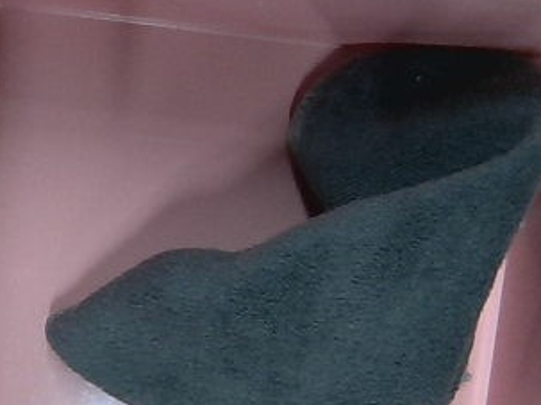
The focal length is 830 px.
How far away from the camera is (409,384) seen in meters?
0.30

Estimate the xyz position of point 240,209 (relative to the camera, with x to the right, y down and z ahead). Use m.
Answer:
(-0.012, 0.003, 0.333)

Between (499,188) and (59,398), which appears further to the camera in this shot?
(59,398)

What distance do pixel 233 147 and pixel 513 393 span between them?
146mm

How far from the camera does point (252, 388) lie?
0.985 feet

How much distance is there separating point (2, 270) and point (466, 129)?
18.4 centimetres

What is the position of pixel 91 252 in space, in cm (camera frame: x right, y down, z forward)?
(-7.1, 2.0, 32.5)

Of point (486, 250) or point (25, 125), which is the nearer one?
point (486, 250)

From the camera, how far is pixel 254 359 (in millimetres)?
297

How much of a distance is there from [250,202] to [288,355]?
67mm

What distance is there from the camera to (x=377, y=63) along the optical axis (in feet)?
1.06

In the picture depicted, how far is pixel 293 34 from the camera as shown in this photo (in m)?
0.32

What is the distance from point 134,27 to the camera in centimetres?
31.9

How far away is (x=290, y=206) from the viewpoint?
1.103 ft

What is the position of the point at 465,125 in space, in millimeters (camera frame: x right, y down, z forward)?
(67, -27, 299)

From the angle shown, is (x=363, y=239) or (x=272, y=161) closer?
(x=363, y=239)

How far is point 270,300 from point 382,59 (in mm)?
103

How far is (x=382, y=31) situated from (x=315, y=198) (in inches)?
2.82

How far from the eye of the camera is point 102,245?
12.81 inches

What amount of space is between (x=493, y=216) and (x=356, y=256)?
0.04m

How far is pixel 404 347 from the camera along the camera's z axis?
292mm
